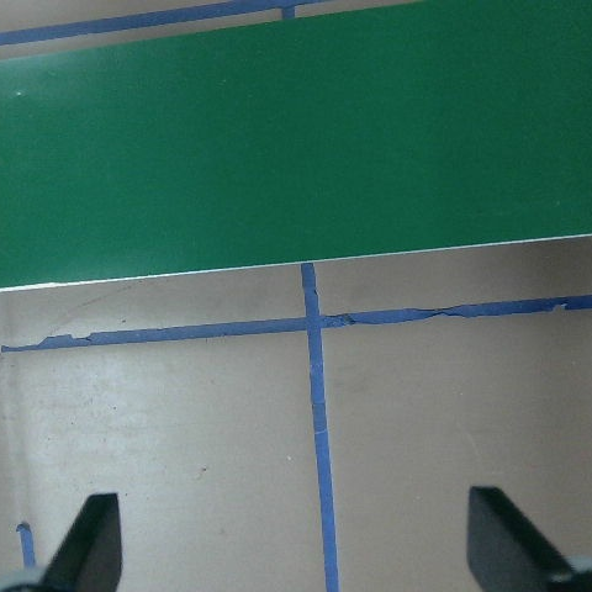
Test item: indicate whether the green conveyor belt at [433, 123] is located left or right of the gripper.
Answer: Going by the photo, right.
Quick check: fingertips to the green conveyor belt at [433, 123], along the approach axis, how far?
Answer: 0.207 m along the approach axis.
How much up-down offset separates the green conveyor belt at [433, 123] from the TCP's approach line in the tool frame?
Answer: Estimate: 0.141 m up.
